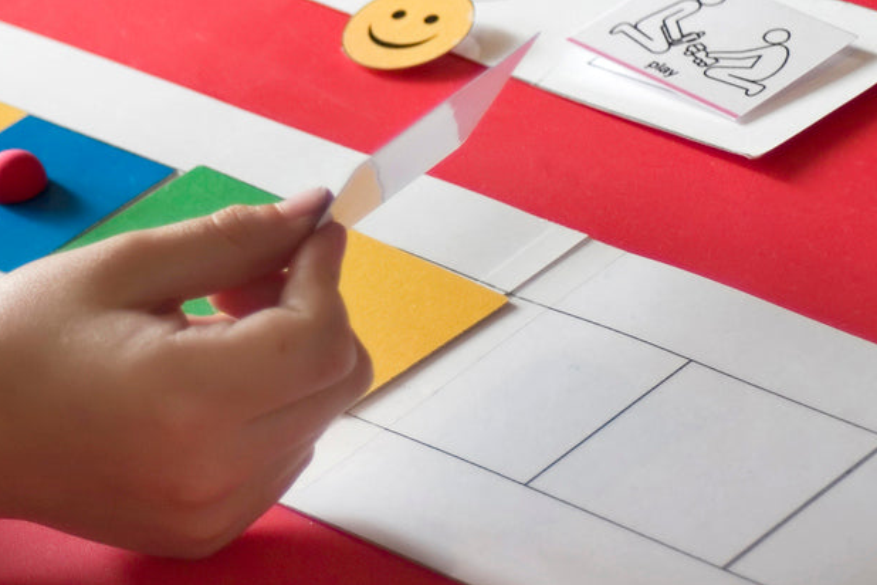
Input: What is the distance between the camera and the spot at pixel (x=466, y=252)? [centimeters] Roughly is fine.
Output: 61 cm
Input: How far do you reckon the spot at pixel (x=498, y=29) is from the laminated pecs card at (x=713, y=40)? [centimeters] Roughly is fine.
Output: 5 cm
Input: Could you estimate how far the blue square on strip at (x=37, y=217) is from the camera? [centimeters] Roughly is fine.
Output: 64 cm
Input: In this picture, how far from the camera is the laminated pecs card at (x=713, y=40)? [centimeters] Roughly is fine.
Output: 66 cm
